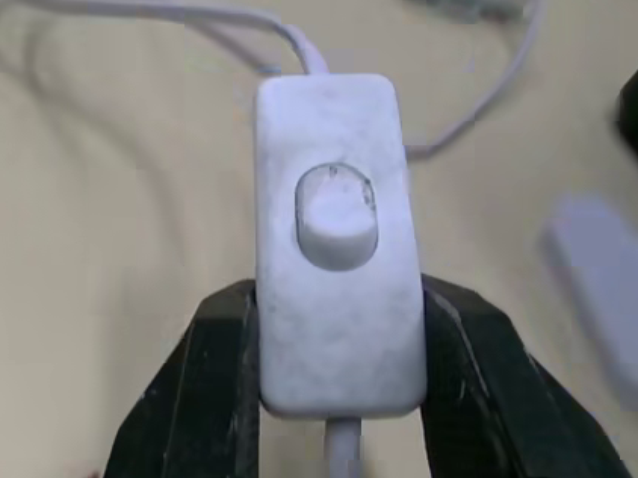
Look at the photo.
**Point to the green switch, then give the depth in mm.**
not in view

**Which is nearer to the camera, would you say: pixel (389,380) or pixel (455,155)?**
pixel (389,380)

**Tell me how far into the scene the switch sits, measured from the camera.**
86 mm

